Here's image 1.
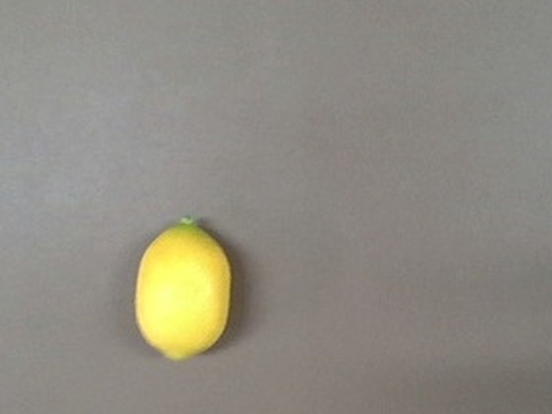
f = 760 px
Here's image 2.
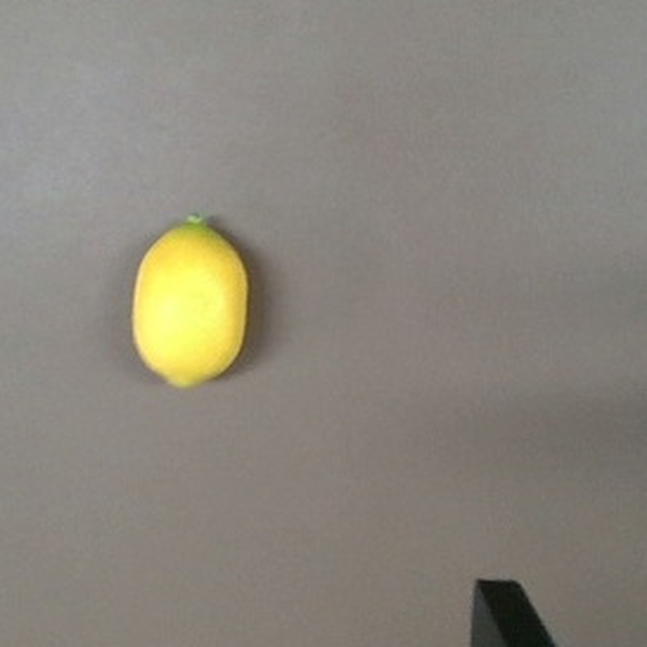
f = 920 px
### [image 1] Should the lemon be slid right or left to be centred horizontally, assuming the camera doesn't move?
right

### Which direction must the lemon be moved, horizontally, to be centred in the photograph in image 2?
right

